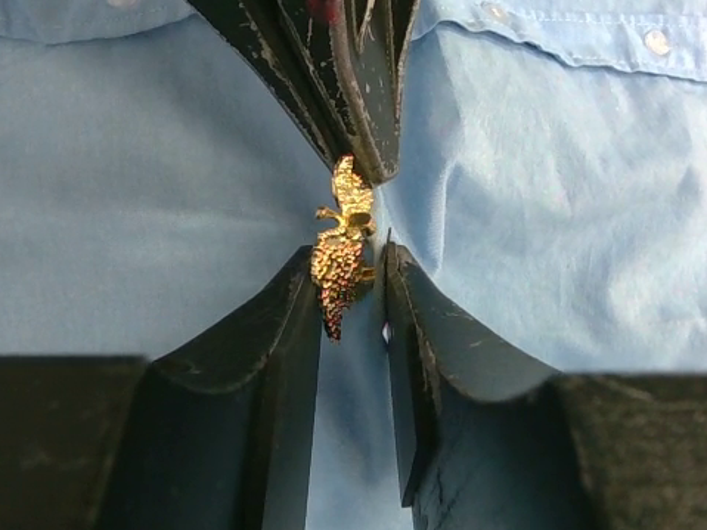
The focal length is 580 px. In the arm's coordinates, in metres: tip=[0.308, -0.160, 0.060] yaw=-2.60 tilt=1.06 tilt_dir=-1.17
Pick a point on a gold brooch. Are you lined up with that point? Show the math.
Gold brooch: at (338, 267)
Spot straight below the gripper: (352, 261)
Offset right in the picture ≈ -0.007 m
Offset up in the picture ≈ -0.003 m
Picture right, in the arm's axes = (cos(yaw), sin(yaw)) = (cos(-2.60), sin(-2.60)) = (-0.857, -0.516)
Picture up, in the arm's axes = (-sin(yaw), cos(yaw)) = (0.516, -0.857)
Move = offset right * picture right + offset up * picture up = -0.007 * (-0.857, -0.516) + (-0.003) * (0.516, -0.857) = (0.004, 0.006) m
Target = tip + move = (0.308, -0.160) + (0.004, 0.006) = (0.312, -0.154) m
Distance to move = sqrt(0.004^2 + 0.006^2) = 0.007 m
Lined up (within 0.02 m)? 0.007 < 0.02, so yes
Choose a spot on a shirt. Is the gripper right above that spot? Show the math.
Shirt: at (90, 182)
Spot straight below the gripper: (352, 261)
Offset right in the picture ≈ -0.073 m
Offset up in the picture ≈ 0.025 m
Picture right, in the arm's axes = (cos(yaw), sin(yaw)) = (cos(-2.60), sin(-2.60)) = (-0.857, -0.516)
Picture up, in the arm's axes = (-sin(yaw), cos(yaw)) = (0.516, -0.857)
Move = offset right * picture right + offset up * picture up = -0.073 * (-0.857, -0.516) + 0.025 * (0.516, -0.857) = (0.075, 0.016) m
Target = tip + move = (0.308, -0.160) + (0.075, 0.016) = (0.383, -0.144) m
Distance to move = sqrt(0.075^2 + 0.016^2) = 0.077 m
Lined up (within 0.02 m)? 0.077 >= 0.02, so no
